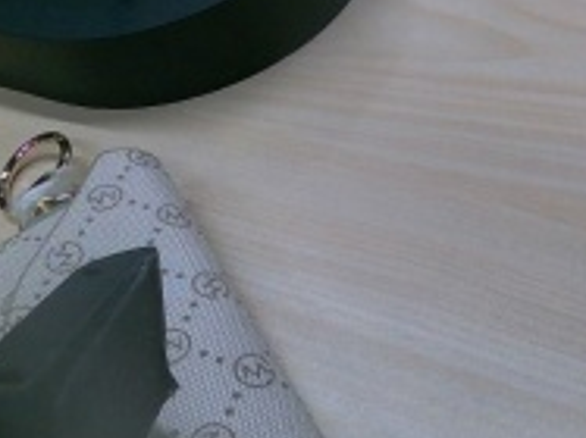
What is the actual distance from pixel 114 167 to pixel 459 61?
106 mm

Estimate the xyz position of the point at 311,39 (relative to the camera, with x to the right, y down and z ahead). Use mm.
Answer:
(7, -59, 227)

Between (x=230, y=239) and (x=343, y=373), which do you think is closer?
(x=343, y=373)

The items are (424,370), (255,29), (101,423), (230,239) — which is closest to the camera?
(101,423)

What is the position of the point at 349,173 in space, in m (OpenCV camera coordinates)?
(0.016, -0.013, 0.191)

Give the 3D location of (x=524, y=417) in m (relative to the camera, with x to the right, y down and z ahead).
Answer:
(0.050, 0.043, 0.142)

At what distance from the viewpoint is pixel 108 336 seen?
0.081m

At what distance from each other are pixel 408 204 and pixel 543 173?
0.120 ft

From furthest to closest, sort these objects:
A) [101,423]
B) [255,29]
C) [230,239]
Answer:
[255,29] → [230,239] → [101,423]

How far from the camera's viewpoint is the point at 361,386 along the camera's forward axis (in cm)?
15.5

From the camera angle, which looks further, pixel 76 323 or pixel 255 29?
pixel 255 29

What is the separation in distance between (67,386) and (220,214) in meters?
0.126

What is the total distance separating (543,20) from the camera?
20.7cm

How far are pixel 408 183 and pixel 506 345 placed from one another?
54 mm

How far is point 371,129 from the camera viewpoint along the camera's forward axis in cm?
19.8

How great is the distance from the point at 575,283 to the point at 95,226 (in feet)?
0.376

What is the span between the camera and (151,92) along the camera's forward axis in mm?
221

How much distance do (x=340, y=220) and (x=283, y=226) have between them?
0.051 feet

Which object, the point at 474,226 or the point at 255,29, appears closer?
the point at 474,226

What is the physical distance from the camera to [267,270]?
179mm

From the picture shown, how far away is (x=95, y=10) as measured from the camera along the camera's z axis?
0.261 m

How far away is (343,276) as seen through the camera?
0.173 metres

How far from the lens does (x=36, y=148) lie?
0.740 feet
